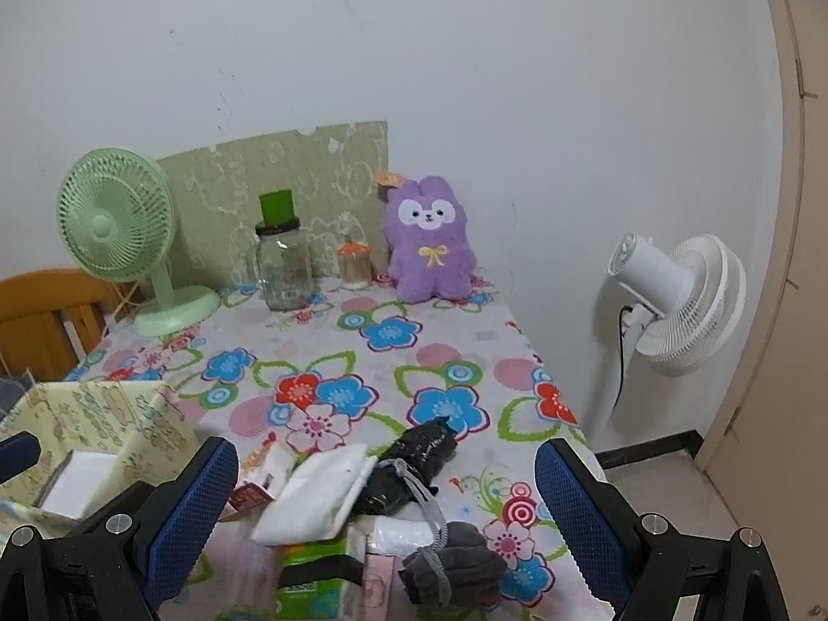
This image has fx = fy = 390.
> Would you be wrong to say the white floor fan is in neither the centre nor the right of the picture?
yes
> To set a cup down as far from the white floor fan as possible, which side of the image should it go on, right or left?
left
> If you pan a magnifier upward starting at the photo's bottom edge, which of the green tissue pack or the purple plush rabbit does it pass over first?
the green tissue pack
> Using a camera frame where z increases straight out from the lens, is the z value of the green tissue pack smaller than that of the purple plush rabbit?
yes
